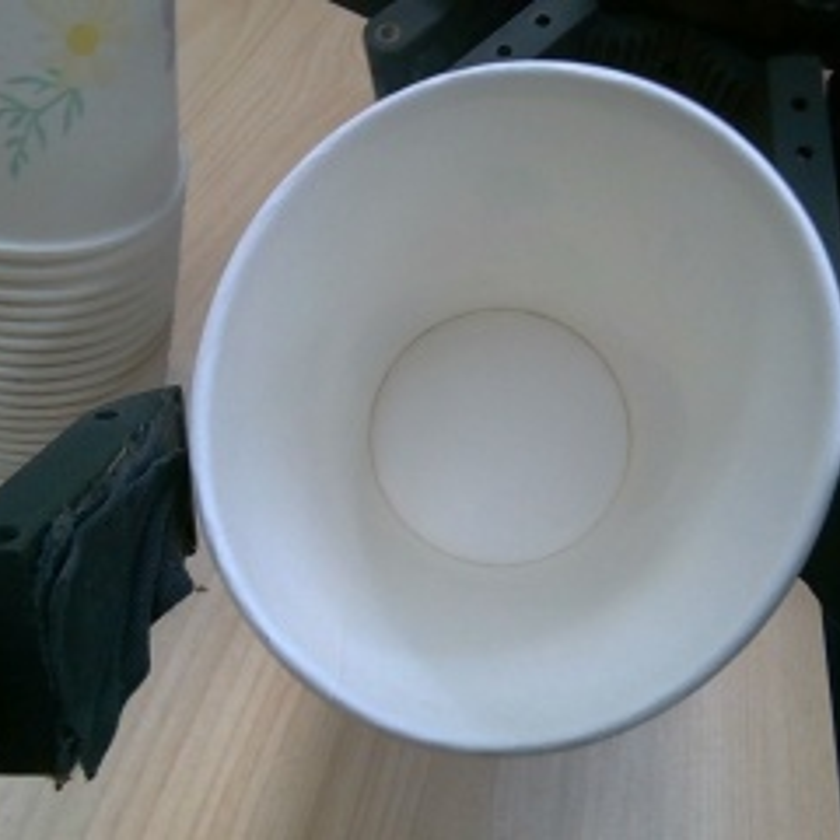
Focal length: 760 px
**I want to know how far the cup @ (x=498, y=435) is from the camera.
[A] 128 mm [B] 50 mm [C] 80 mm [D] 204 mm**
A

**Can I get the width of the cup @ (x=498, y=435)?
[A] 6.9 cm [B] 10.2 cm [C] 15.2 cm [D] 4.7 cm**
A

